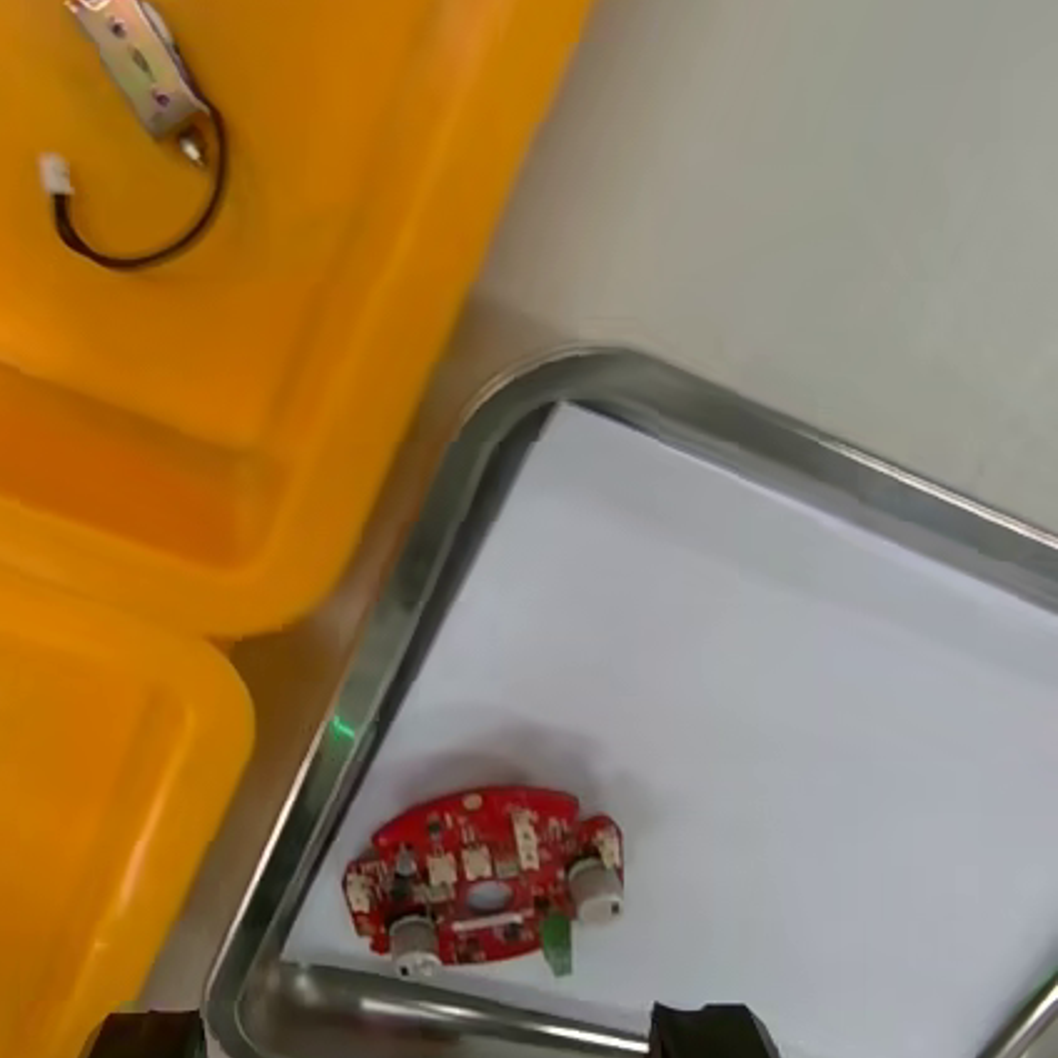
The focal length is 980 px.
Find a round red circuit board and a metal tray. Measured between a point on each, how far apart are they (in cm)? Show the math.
Round red circuit board: pixel (465, 877), depth ~ 31.6 cm
Metal tray: pixel (270, 1014), depth ~ 32.3 cm
Difference across the image ~ 8.0 cm
Depth difference = 32.3 - 31.6 = 0.7 cm
Straight-line distance = sqrt(difference across the image**2 + depth difference**2) = sqrt(8.0**2 + 0.7**2) = 8.0 cm
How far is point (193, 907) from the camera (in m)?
0.322
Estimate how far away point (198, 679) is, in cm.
21.3
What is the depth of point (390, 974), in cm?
34.6
